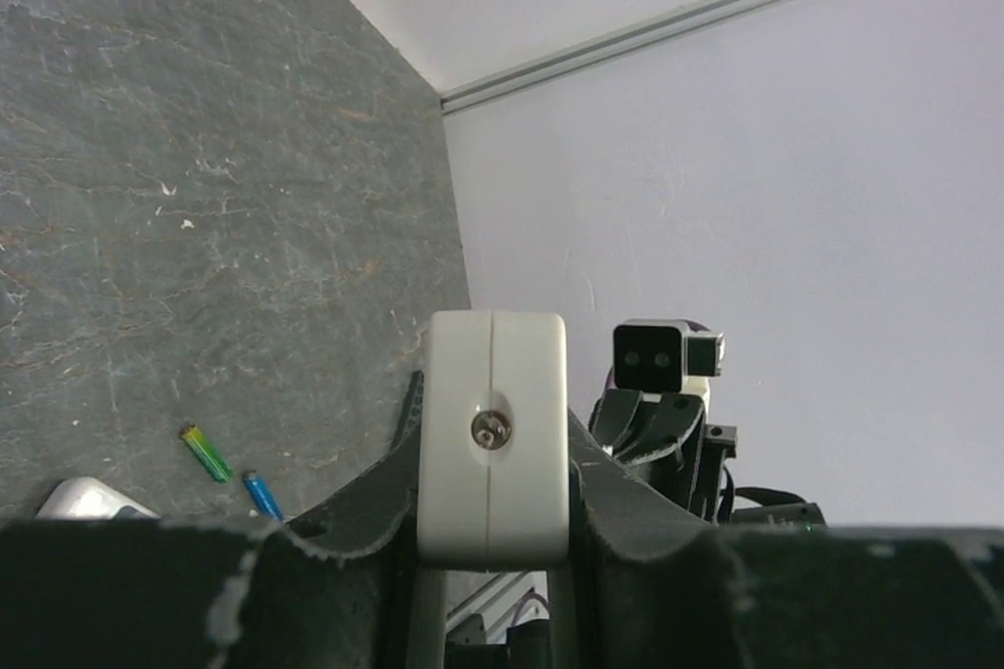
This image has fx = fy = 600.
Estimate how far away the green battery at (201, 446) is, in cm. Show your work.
Physical span ≈ 4.5 cm
Opposite edges: (185, 426), (227, 480)
Span in the image = √((227 - 185)² + (480 - 426)²) = 68 px
Distance = focal length · physical span / span in the image = 600 · 4.5 / 68 = 39.7 cm
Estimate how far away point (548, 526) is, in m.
0.081
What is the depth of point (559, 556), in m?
0.082
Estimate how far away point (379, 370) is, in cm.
60.5
